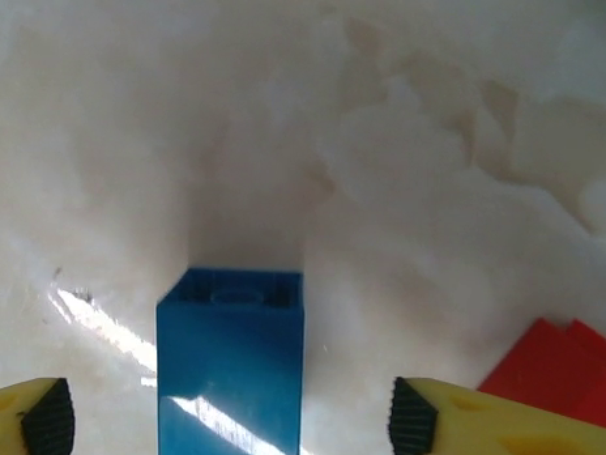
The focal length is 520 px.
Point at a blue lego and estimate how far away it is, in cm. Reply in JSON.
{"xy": [231, 324], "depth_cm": 10.8}
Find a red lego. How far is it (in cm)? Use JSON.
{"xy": [571, 373], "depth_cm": 10.7}
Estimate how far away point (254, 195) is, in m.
0.14
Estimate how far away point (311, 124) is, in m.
0.13
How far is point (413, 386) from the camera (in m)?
0.08
